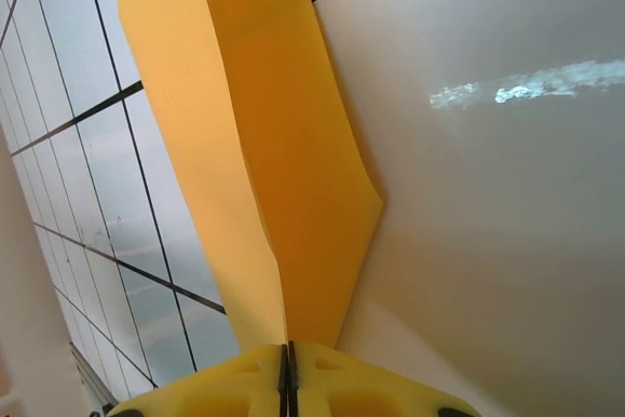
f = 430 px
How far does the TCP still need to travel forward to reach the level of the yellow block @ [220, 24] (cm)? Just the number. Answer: 3.6
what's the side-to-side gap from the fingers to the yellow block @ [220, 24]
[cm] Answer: left: 1.5
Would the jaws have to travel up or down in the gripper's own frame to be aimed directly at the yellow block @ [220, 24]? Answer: up
